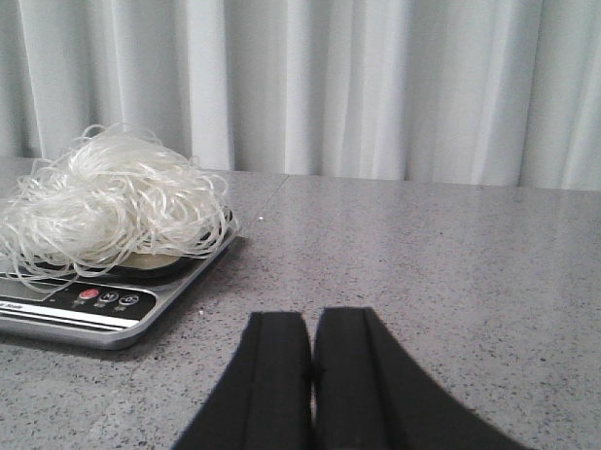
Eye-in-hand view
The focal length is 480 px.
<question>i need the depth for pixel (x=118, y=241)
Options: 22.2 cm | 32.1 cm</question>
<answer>32.1 cm</answer>
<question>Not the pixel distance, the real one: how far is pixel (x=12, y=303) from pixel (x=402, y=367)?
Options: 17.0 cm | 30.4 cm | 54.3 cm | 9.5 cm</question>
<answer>30.4 cm</answer>
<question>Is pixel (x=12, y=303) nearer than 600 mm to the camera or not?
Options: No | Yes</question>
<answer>Yes</answer>
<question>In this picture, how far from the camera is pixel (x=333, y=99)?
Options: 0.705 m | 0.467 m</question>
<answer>0.705 m</answer>
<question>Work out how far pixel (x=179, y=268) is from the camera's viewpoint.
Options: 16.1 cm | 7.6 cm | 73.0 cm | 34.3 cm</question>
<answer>34.3 cm</answer>
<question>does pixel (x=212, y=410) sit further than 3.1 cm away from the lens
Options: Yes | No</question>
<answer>Yes</answer>
